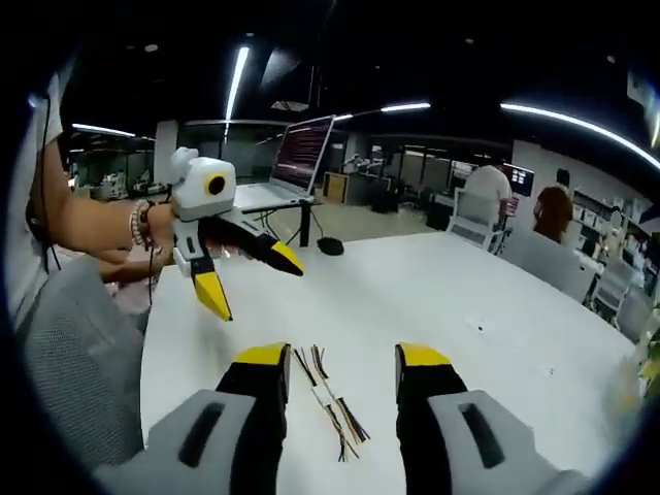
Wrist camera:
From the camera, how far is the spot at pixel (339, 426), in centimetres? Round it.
Looks like 19 centimetres.

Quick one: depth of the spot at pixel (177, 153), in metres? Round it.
0.18 metres.

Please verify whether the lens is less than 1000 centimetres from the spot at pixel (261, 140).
Yes

